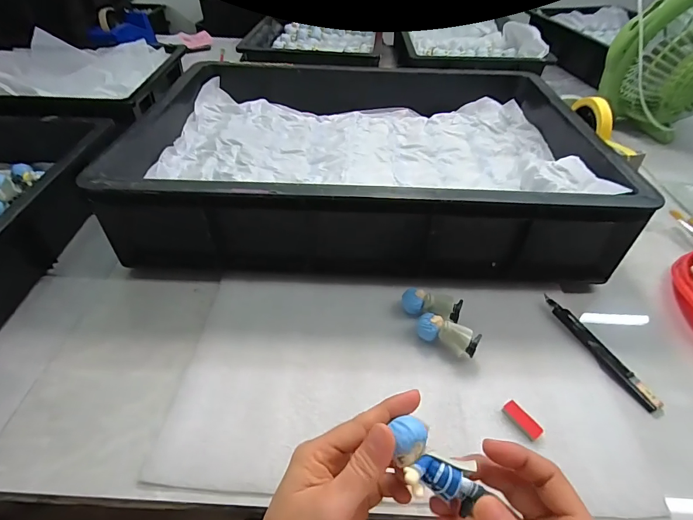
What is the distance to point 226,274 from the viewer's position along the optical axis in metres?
0.464

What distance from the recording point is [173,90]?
563 mm

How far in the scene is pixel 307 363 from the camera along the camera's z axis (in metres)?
0.380

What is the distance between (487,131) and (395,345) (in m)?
0.417

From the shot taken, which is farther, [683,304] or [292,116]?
[292,116]

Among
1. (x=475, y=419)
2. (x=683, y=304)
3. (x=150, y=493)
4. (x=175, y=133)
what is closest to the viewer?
(x=150, y=493)

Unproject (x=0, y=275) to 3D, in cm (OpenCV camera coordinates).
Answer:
(-34.8, 1.6, 38.5)

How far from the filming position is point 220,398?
351mm

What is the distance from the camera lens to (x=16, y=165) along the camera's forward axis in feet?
1.860

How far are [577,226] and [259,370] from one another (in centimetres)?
36.7

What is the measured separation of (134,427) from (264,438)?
0.378 feet

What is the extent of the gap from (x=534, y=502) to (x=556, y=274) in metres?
0.295

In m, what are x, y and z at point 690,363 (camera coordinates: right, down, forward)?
(0.348, 0.105, 0.387)

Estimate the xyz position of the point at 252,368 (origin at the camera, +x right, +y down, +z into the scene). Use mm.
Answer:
(-92, 106, 373)

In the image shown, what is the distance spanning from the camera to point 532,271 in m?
0.454

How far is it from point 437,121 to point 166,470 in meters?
0.625

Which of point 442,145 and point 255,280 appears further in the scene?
point 442,145

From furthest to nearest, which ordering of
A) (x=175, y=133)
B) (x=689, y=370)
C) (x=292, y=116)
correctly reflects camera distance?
(x=292, y=116), (x=175, y=133), (x=689, y=370)

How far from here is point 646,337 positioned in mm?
405

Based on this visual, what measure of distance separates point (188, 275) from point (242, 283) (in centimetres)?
6.8

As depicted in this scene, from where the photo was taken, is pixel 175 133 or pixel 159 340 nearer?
pixel 159 340

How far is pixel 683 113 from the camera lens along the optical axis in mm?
690

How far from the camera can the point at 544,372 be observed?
0.375 metres
